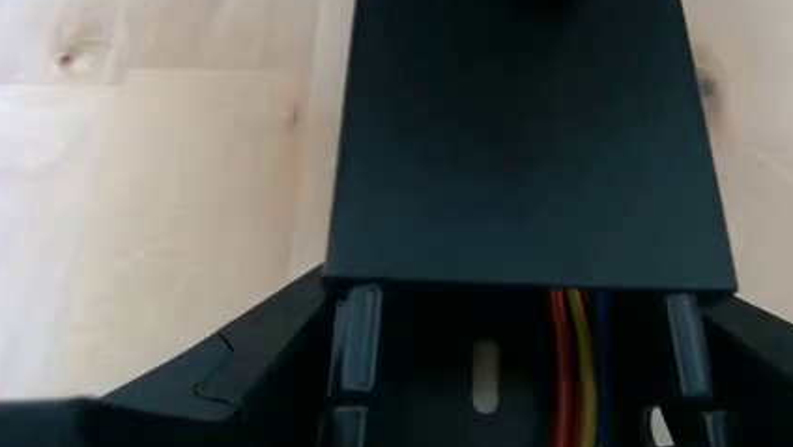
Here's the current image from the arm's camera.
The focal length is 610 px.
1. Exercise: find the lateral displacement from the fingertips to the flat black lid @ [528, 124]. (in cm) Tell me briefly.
Best guess: 0.1 centimeters to the right.
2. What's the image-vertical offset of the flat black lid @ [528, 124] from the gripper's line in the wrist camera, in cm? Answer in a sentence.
It's 3.4 centimeters up.
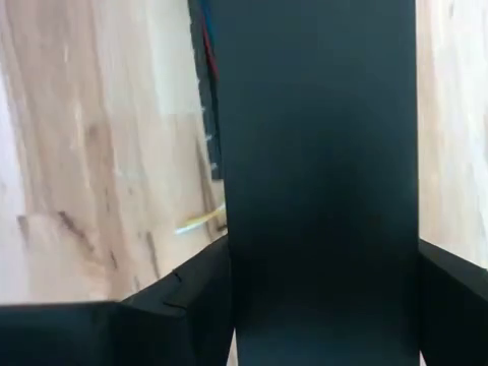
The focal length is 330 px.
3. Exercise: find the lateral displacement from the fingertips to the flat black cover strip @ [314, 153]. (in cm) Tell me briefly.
Best guess: 0.4 centimeters to the left.
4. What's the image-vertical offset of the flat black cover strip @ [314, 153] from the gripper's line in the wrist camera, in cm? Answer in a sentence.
It's 3.5 centimeters up.
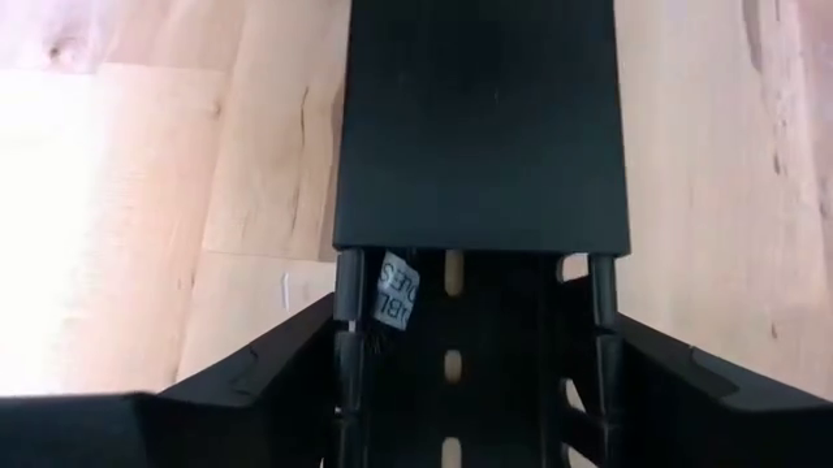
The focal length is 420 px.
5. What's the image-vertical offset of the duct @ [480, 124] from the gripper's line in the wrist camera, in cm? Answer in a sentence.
It's 4.8 centimeters up.
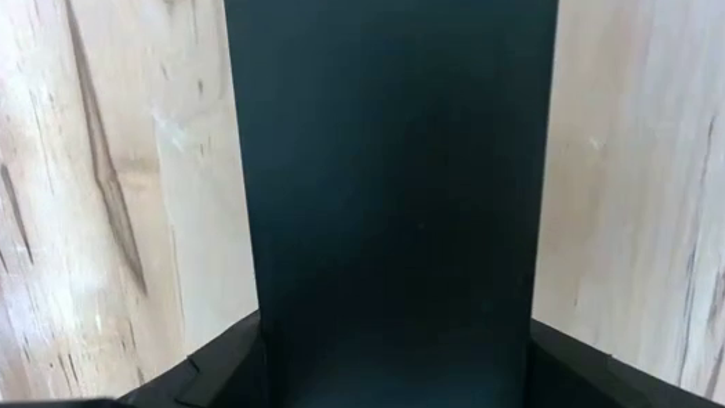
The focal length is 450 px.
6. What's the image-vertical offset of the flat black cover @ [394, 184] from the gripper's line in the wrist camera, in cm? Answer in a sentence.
It's 3.9 centimeters up.
